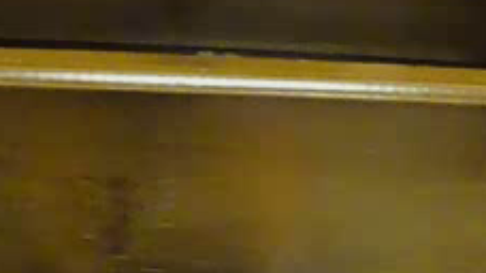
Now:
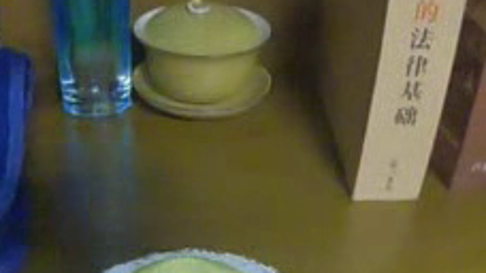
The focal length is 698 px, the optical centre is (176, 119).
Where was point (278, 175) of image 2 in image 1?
out of view
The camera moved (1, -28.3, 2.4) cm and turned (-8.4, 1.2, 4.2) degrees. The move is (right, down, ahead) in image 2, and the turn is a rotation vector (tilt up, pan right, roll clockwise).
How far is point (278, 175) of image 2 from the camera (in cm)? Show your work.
Same point in image 1: out of view, so can't triangulate
Depth by eye ≈ 40.3 cm
